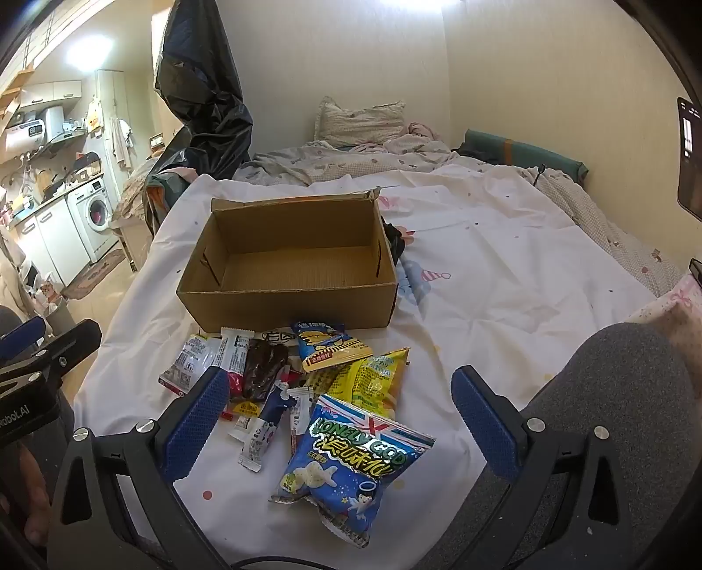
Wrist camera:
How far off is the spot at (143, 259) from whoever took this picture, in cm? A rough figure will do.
76 cm.
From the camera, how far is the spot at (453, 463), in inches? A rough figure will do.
8 in.
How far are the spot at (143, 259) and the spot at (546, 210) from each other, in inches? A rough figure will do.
50 in.
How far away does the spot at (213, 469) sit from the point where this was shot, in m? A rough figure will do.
0.20 m.
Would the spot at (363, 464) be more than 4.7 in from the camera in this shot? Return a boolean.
True
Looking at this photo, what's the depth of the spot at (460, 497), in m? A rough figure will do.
0.17 m.
